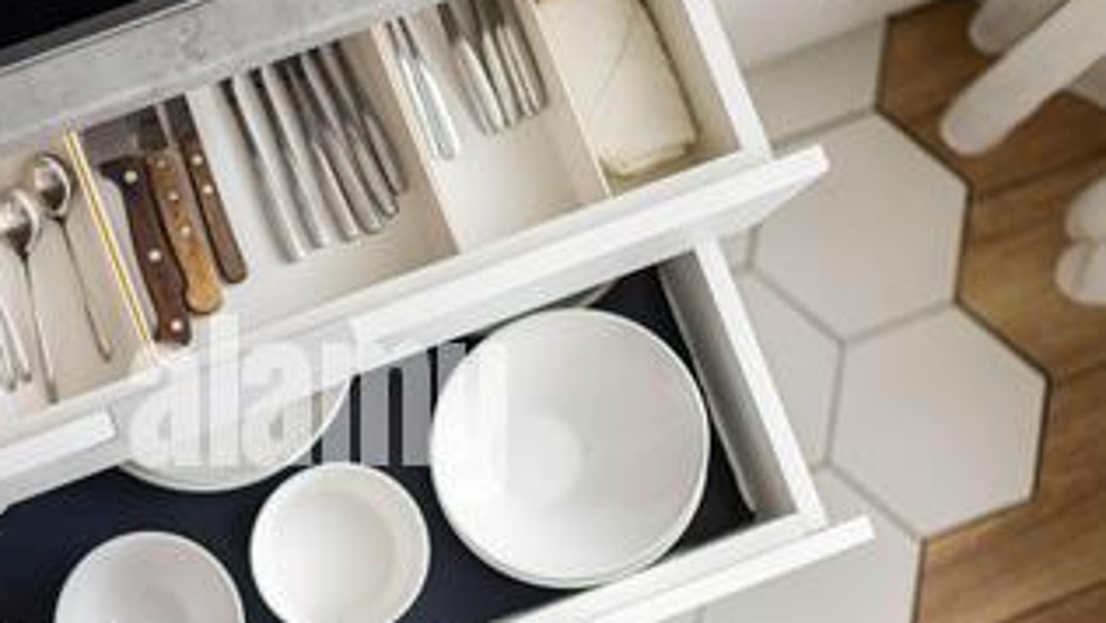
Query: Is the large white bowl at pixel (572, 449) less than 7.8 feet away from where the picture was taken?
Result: Yes
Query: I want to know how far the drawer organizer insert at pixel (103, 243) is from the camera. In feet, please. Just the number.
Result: 5.7
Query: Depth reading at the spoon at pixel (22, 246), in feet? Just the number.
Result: 5.8
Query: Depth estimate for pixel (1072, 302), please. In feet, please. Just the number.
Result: 7.8
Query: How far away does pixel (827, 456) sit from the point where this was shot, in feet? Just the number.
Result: 7.8
